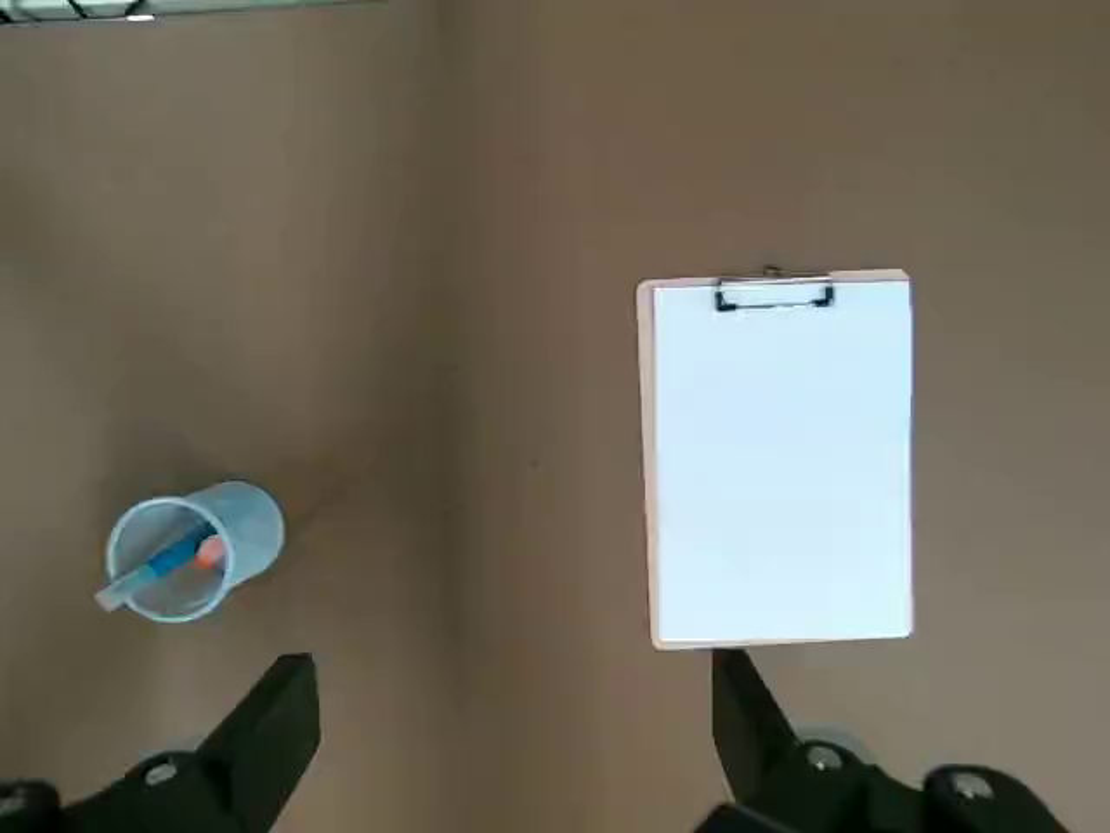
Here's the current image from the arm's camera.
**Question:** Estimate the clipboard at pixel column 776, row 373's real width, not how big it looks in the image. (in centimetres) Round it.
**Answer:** I'd say 23 centimetres.

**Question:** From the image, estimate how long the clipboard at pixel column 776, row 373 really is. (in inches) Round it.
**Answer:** Somewhere around 12 inches.

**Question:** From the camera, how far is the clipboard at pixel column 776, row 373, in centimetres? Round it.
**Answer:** 56 centimetres.

